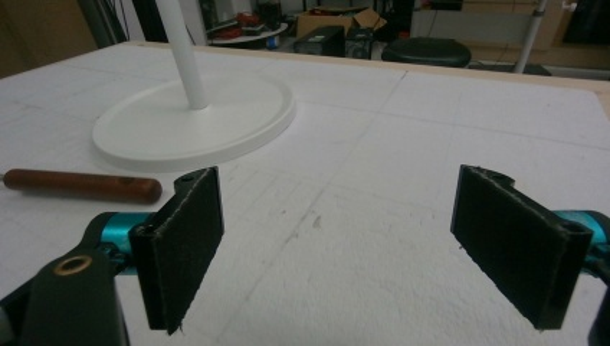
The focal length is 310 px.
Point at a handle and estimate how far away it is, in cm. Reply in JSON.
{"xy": [82, 185], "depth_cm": 22.9}
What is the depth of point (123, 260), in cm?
6.9
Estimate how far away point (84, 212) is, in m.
0.23
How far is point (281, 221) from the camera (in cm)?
20.7
